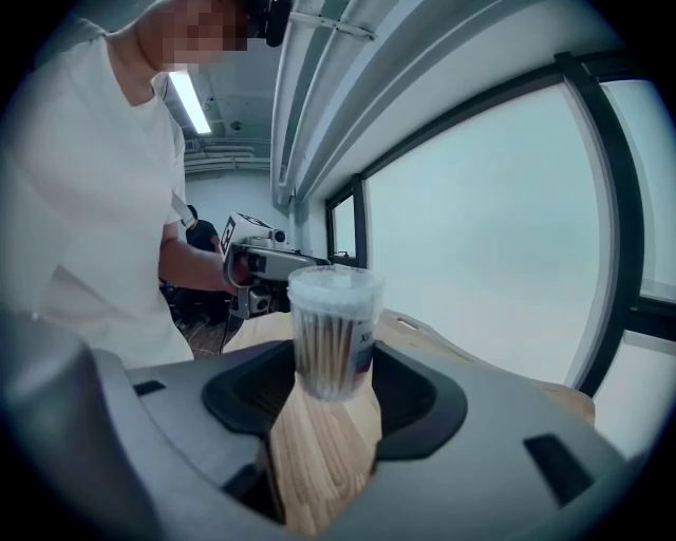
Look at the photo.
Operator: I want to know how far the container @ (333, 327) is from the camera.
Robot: around 0.071 m
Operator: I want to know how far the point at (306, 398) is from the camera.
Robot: around 0.293 m
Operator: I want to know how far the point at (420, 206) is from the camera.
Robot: around 0.914 m
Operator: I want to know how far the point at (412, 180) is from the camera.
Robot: around 0.943 m
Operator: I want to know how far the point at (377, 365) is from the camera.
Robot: around 0.081 m
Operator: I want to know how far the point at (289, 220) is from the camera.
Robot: around 2.802 m
